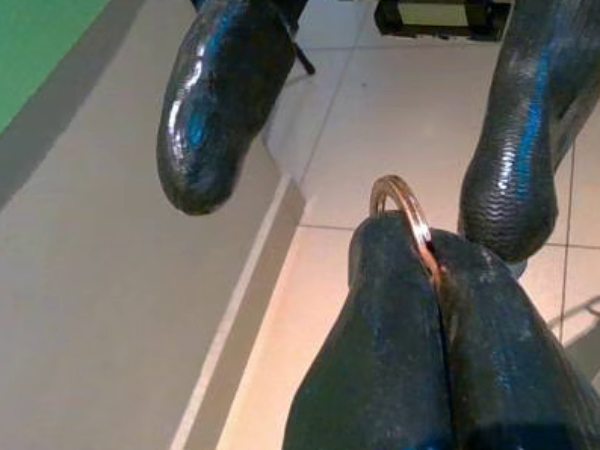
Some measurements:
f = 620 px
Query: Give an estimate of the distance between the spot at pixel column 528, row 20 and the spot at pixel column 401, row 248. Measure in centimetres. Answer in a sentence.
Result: distance from the spot at pixel column 528, row 20 to the spot at pixel column 401, row 248 is roughly 6.3 centimetres
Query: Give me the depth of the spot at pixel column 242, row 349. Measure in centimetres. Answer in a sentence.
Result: Looking through the camera, the spot at pixel column 242, row 349 is about 107.3 centimetres away.
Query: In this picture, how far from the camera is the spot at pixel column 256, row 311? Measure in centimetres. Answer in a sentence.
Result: The spot at pixel column 256, row 311 is at a depth of 111.1 centimetres.
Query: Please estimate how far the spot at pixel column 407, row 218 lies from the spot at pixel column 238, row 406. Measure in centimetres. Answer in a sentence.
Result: The spot at pixel column 407, row 218 and the spot at pixel column 238, row 406 sit about 99.4 centimetres from each other.
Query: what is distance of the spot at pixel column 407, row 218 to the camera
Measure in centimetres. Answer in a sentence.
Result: Along the camera's viewing axis, the spot at pixel column 407, row 218 is 10.1 centimetres out.
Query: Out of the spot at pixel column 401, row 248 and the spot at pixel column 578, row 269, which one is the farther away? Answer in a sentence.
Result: When the spot at pixel column 401, row 248 and the spot at pixel column 578, row 269 are compared by camera distance, the farther is the spot at pixel column 578, row 269.
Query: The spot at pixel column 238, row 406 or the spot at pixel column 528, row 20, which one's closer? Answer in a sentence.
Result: Of the spot at pixel column 528, row 20 and the spot at pixel column 238, row 406, the one in front from the camera's view is the spot at pixel column 528, row 20.
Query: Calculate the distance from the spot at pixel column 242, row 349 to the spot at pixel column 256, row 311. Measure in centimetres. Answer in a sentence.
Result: As the crow flies, the spot at pixel column 242, row 349 to the spot at pixel column 256, row 311 is 7.3 centimetres.
